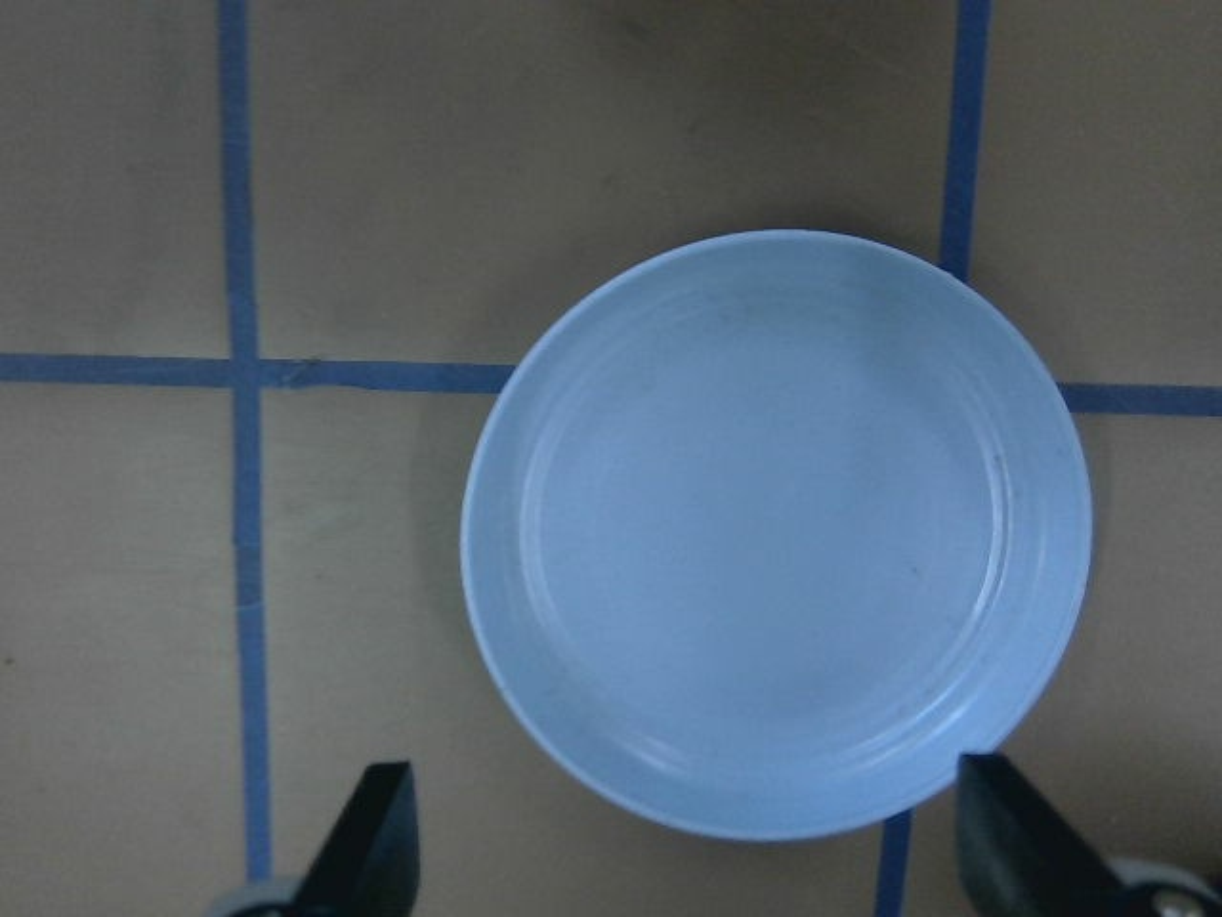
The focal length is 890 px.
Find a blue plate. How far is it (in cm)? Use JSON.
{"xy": [778, 505], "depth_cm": 30.3}
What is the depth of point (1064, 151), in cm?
28.5
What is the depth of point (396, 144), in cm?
29.4
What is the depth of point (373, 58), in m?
0.29
